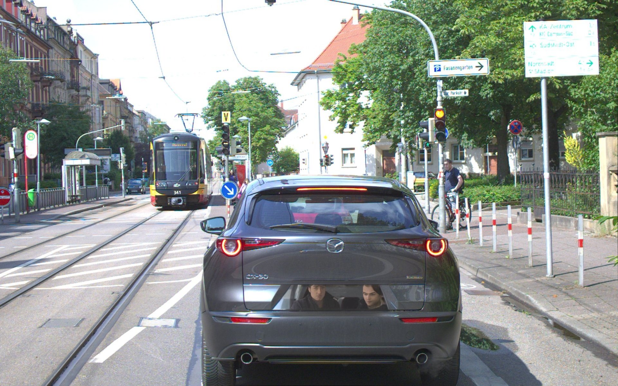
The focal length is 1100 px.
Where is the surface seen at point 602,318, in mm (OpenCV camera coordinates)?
(3191, 1390, 11896)

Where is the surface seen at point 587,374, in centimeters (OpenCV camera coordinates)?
(220, 145, 866)

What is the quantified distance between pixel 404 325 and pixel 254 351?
0.97 metres

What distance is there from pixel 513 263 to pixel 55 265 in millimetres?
7778

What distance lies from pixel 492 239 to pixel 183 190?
2715cm

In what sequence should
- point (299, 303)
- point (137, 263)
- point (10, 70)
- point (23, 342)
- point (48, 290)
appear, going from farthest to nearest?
point (10, 70) > point (137, 263) > point (48, 290) > point (23, 342) > point (299, 303)

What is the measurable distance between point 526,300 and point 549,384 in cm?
556

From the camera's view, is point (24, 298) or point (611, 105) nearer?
point (24, 298)

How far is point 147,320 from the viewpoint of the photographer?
11608 millimetres

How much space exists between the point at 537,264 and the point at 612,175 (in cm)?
603

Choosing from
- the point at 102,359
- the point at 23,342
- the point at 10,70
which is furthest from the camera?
the point at 10,70

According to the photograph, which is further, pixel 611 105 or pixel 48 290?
pixel 611 105

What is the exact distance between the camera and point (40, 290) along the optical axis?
1489cm

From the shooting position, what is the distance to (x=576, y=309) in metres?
12.7

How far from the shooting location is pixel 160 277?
16.3 meters

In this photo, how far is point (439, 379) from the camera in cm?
750

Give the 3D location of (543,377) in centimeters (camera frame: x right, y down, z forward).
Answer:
(186, 147, 868)

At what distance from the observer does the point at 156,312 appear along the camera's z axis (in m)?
12.3

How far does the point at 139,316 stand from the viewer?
11.9 m

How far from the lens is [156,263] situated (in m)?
19.2

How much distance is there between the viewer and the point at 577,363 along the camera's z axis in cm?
938

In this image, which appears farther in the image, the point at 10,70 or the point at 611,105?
the point at 10,70

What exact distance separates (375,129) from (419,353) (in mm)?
69559
